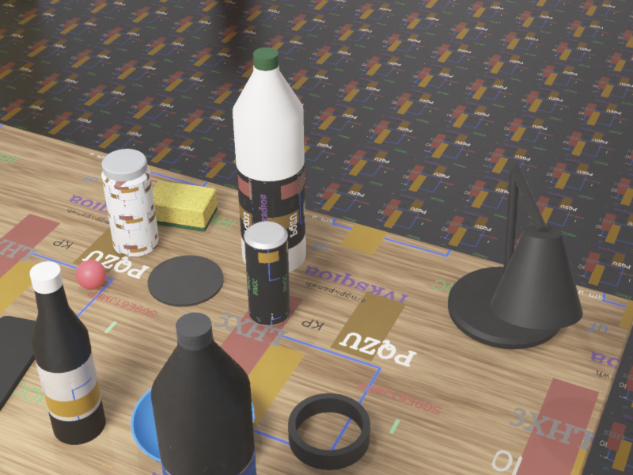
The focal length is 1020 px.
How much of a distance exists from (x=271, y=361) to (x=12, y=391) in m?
0.309

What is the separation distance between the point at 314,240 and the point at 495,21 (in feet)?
8.434

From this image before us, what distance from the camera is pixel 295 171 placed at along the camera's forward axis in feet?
4.255

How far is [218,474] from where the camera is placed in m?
0.911

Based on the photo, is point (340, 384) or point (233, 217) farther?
point (233, 217)

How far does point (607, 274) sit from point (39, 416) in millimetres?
1825

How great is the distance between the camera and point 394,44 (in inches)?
143.92

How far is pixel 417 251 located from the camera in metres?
1.421

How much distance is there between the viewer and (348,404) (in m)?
1.171

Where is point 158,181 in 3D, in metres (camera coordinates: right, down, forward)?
(-0.230, -0.081, 1.492)

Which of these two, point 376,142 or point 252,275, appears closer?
point 252,275

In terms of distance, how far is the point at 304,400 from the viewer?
1.173 metres

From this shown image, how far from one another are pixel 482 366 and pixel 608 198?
5.931 feet

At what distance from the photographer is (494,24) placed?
3.776 m

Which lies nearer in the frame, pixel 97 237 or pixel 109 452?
pixel 109 452

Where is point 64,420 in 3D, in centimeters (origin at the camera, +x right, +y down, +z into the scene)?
(-27.8, 20.2, 112.9)

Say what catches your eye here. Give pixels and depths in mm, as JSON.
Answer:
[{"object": "can", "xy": [267, 273], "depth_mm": 1245}, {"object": "sponge", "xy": [184, 205], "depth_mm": 1446}]

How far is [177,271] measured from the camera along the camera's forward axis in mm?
1384
